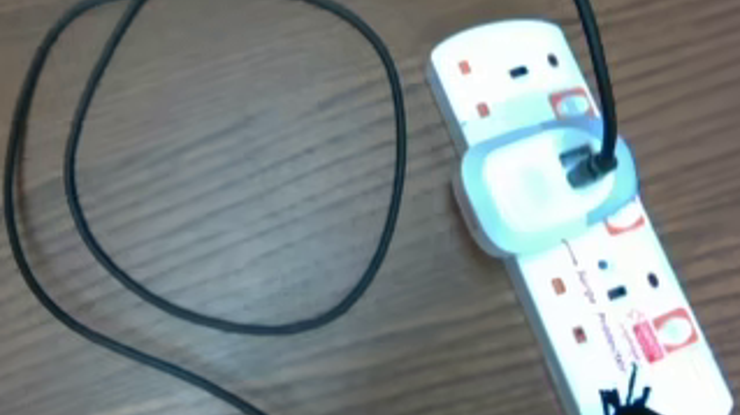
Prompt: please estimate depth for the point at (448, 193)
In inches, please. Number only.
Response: 15.0

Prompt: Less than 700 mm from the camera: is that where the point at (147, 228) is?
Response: Yes

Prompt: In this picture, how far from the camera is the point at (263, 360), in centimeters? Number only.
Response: 36.3

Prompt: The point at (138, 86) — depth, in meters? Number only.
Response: 0.377

